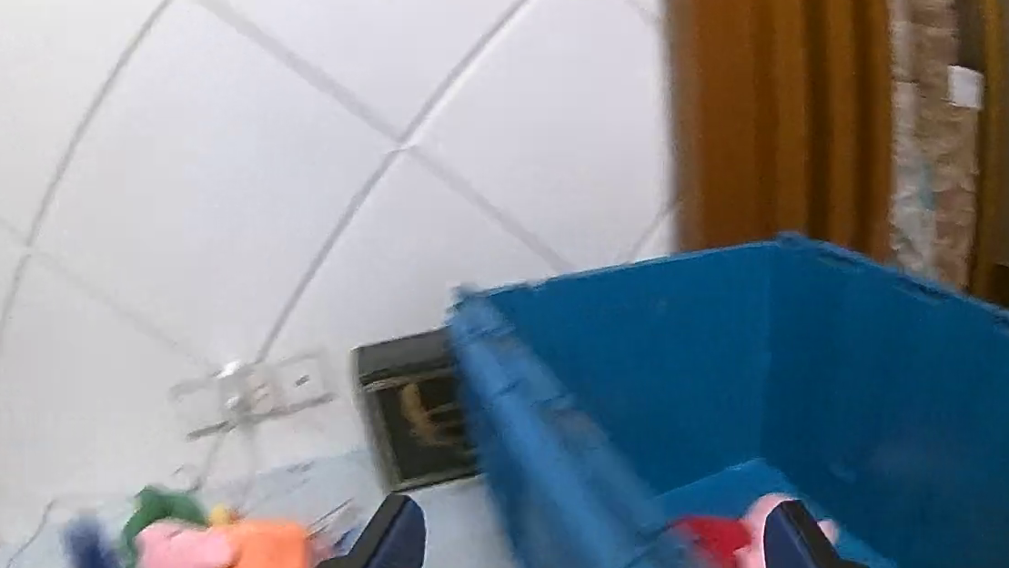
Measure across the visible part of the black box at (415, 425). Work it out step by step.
Real size ≈ 19.7 cm
Opposite edges: (395, 339), (430, 484)
Size in the image = √((430 − 395)² + (484 − 339)²) = 149 px
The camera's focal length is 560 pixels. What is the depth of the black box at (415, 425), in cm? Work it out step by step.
Distance = focal length × real size ÷ size in the image = 560 × 19.7 ÷ 149 = 74.0 cm
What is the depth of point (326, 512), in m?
0.673
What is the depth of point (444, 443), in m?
0.700
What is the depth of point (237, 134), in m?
0.590
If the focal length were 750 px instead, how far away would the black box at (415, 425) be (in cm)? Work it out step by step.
Distance = focal length × real size ÷ size in the image = 750 × 19.7 ÷ 149 = 99.2 cm
